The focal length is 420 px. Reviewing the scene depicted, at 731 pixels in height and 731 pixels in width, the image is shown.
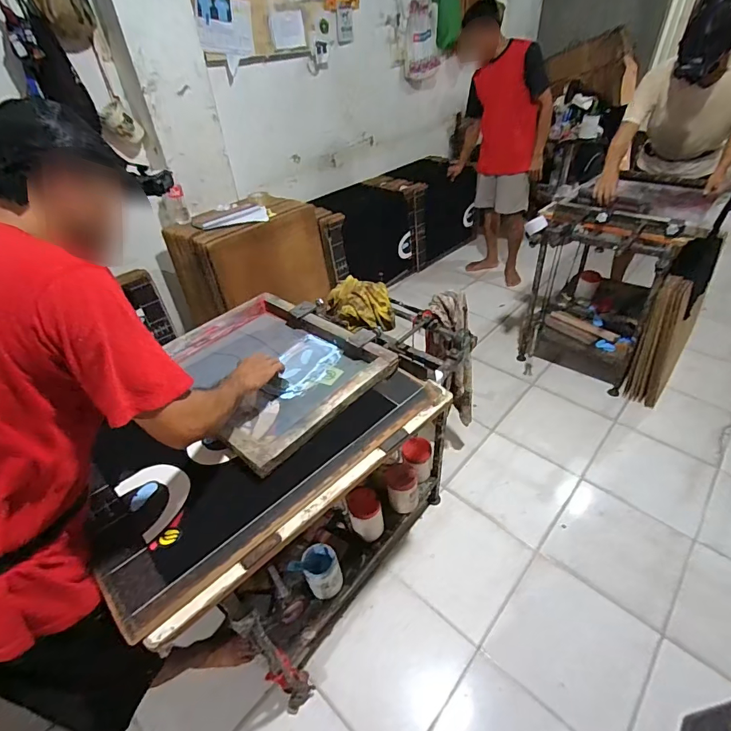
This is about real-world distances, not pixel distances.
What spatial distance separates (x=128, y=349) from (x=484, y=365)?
193.1 cm

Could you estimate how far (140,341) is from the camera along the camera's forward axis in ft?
2.034

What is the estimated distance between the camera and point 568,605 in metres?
1.349

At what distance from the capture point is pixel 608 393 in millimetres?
2126

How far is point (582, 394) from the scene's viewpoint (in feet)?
7.210

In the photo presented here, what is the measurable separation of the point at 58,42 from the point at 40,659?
1.943m

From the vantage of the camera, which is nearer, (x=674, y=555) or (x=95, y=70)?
(x=674, y=555)

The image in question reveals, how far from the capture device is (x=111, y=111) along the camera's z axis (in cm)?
179.5

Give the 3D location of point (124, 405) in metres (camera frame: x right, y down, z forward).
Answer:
(-0.349, 0.058, 0.606)

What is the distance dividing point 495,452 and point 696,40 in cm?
201.4

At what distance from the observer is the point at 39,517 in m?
0.612

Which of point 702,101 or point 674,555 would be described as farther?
point 702,101

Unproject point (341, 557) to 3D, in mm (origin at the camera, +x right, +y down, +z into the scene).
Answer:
(-78, 619, 1347)

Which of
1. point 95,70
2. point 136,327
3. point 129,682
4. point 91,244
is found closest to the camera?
point 136,327

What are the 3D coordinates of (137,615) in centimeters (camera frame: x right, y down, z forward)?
(-38.9, 42.6, 71.4)

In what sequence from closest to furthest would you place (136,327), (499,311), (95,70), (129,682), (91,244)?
(136,327) → (91,244) → (129,682) → (95,70) → (499,311)

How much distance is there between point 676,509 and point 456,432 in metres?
0.915

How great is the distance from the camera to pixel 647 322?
1871 millimetres

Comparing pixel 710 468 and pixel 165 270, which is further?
pixel 165 270

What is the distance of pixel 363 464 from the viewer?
3.080ft

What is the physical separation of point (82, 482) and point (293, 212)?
5.681 ft

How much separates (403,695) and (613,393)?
5.457 feet

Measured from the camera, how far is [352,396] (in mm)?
1050
